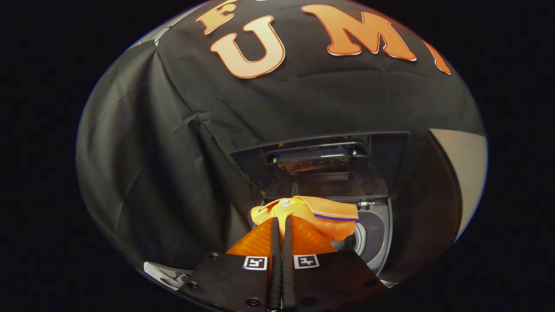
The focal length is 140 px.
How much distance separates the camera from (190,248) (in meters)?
0.528

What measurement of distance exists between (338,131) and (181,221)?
94.3cm

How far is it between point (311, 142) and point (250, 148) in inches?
5.17

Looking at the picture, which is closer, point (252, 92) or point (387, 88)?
point (387, 88)

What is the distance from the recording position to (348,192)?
323 millimetres

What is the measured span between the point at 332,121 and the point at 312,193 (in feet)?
1.220

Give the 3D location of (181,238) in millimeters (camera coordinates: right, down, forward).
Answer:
(-537, 474, 501)

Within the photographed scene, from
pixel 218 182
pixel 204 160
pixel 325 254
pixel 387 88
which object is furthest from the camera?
pixel 218 182

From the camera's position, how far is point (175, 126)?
553 mm

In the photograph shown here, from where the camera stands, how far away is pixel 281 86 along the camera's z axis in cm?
49.8

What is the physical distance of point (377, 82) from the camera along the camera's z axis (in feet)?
1.148

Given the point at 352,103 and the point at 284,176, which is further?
the point at 352,103

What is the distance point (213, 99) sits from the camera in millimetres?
607

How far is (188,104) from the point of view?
57.9 centimetres

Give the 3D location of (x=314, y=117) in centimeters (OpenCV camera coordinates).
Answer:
(13.8, -21.6, 56.4)

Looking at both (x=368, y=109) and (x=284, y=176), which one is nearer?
(x=284, y=176)

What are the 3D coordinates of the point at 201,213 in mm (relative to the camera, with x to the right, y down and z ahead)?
(-467, 351, 688)

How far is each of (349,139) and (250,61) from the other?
534mm

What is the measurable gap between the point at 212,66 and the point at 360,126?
76.3cm

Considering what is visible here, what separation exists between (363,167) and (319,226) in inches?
8.09

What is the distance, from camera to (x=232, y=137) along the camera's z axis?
75.3cm

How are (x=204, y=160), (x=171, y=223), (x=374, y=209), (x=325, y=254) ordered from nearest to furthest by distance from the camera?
(x=325, y=254) → (x=374, y=209) → (x=171, y=223) → (x=204, y=160)

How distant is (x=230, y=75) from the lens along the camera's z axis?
507mm
